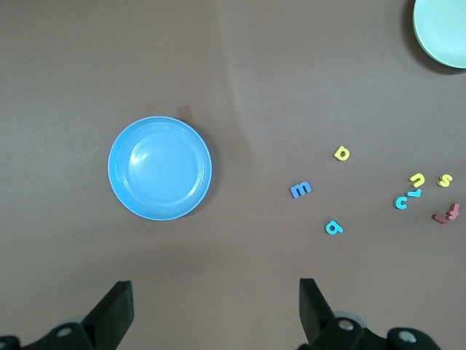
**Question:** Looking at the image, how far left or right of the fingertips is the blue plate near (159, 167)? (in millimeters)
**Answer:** 138 millimeters left.

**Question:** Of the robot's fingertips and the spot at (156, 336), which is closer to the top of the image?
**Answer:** The robot's fingertips.

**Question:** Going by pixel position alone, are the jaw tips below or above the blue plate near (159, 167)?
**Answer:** Below.

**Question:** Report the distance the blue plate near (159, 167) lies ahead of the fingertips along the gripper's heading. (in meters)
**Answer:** Around 0.394 meters.

